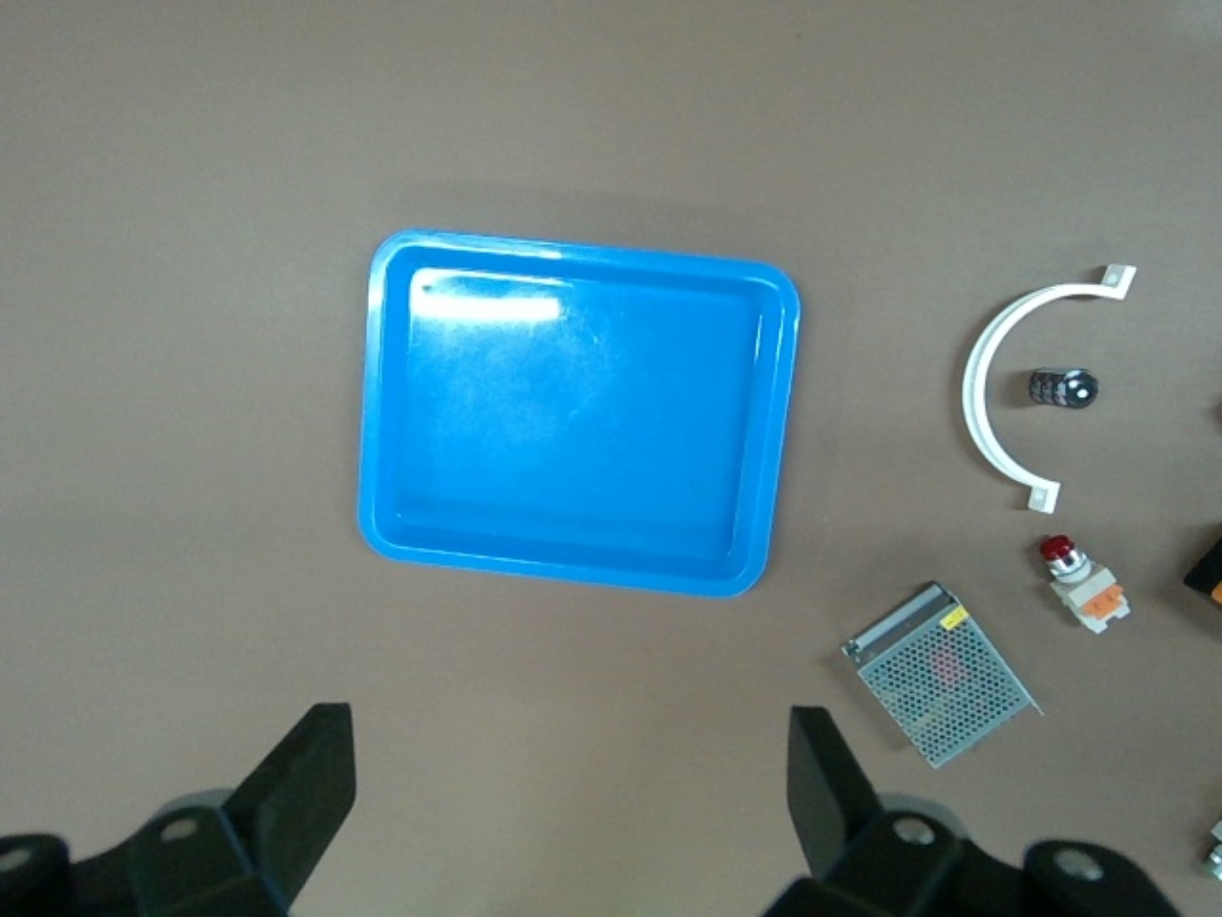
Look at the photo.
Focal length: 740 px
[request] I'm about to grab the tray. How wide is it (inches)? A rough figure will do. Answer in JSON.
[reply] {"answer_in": 13}
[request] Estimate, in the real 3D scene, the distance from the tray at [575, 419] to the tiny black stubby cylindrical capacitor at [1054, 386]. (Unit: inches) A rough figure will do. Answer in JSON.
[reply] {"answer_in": 15}
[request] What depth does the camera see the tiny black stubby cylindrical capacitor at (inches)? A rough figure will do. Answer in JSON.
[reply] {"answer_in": 22}
